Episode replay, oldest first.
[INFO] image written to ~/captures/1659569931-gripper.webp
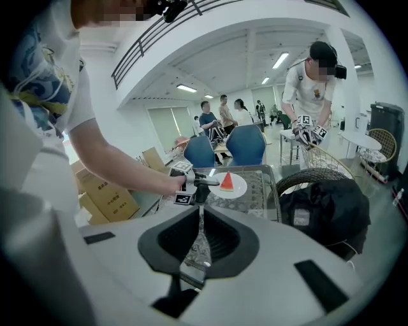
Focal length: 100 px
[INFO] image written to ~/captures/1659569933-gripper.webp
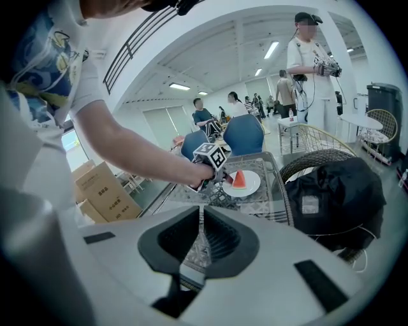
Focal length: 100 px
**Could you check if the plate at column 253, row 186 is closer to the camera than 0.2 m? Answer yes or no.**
No

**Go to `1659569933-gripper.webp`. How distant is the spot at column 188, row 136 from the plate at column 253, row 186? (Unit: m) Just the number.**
1.09

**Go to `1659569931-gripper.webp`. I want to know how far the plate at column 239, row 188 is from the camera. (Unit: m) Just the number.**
0.35

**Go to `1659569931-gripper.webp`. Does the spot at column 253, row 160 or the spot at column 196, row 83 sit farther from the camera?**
spot at column 196, row 83

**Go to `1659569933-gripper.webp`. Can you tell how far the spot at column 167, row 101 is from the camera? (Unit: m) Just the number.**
4.63

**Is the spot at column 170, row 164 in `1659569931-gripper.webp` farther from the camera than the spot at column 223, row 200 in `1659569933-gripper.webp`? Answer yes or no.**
Yes

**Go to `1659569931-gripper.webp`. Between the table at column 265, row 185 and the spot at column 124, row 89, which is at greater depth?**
spot at column 124, row 89

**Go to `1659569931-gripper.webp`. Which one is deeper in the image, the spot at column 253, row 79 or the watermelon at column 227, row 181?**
spot at column 253, row 79

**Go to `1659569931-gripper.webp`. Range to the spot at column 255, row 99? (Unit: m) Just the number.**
5.11

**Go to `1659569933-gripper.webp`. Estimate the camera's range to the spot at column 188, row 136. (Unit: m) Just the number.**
1.26

